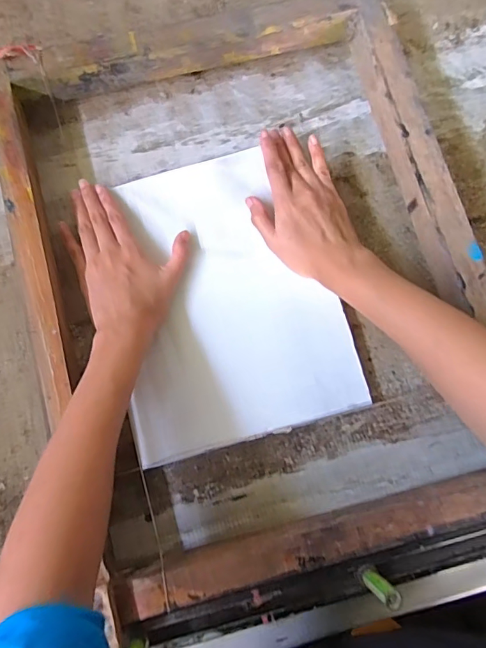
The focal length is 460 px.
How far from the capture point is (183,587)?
1.144ft

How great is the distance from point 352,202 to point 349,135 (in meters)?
0.076

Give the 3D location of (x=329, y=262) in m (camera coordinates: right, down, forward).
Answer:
(0.073, -0.055, 0.411)

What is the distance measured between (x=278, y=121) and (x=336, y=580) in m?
0.432

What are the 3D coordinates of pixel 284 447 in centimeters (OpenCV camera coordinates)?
(3.5, 11.2, 42.4)

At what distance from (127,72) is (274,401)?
0.356 meters

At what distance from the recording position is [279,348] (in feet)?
1.412

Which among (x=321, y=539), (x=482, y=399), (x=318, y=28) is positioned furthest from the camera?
(x=318, y=28)

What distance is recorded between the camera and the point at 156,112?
46.9cm

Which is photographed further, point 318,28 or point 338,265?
point 318,28

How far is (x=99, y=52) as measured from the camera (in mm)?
421

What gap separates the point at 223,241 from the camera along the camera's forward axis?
0.438 metres

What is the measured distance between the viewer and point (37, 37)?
47.1 cm

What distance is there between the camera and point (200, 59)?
1.487ft

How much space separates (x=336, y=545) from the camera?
14.45 inches

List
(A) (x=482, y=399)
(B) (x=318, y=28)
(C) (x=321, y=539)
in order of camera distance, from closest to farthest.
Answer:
(A) (x=482, y=399)
(C) (x=321, y=539)
(B) (x=318, y=28)

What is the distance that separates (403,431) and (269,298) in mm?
173

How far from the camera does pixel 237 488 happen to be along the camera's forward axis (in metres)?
0.414

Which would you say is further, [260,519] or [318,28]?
[318,28]

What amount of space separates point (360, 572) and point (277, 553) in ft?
0.244

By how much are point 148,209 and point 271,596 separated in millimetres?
355

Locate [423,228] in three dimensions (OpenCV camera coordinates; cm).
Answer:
(16.7, -9.1, 44.6)

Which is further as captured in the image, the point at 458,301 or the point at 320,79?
the point at 320,79
